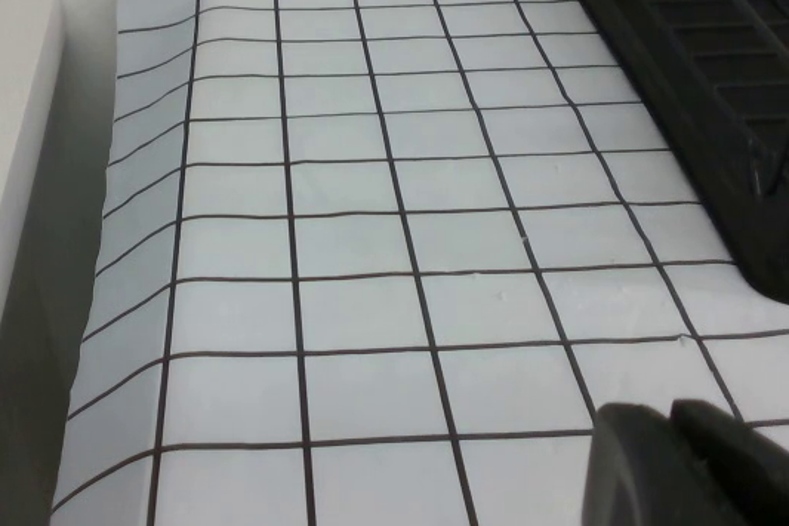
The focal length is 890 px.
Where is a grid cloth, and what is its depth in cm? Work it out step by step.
Pixel: (360, 289)
Endpoints: (95, 283), (745, 283)
Span in the image = 745 - 95 = 650 px
Real span ≈ 27.7 cm
Distance = focal length * real span / span in the image = 890 * 27.7 / 650 = 37.9 cm
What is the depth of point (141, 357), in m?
0.345
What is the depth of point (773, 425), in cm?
32.9
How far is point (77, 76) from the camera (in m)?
0.587
